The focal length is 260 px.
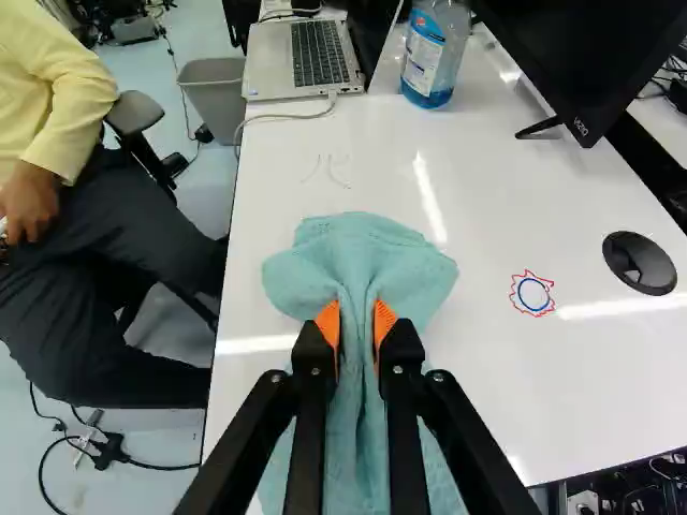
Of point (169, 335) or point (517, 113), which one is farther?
point (169, 335)

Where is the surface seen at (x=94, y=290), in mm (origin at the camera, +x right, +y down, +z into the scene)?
(-506, 44, 495)

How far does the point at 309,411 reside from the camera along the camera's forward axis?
0.351 ft

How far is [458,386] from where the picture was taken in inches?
4.67

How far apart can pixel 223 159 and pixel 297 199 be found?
144.0 cm

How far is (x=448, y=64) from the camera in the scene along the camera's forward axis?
1.282ft

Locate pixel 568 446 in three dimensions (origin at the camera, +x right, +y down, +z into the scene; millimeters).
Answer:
(190, 158, 221)

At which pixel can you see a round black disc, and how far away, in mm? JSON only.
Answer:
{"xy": [641, 263], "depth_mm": 304}

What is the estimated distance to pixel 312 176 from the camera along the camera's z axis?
14.84 inches

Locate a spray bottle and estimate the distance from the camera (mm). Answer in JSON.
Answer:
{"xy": [432, 54], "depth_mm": 383}

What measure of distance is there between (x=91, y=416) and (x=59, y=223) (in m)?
0.895

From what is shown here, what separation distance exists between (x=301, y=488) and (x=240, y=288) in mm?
245

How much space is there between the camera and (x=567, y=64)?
348 mm

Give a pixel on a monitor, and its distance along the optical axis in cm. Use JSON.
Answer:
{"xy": [602, 54], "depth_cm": 29.8}

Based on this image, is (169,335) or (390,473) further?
(169,335)

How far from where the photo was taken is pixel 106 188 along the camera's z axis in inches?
18.10

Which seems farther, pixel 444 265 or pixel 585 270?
pixel 585 270

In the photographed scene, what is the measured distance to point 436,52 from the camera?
1.239 ft

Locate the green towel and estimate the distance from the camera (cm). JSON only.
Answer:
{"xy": [369, 251], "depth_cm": 20.5}

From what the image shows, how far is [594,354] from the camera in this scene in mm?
257

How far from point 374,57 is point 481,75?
0.228m

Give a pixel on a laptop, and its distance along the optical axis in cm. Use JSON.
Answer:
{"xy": [305, 54], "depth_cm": 52.0}
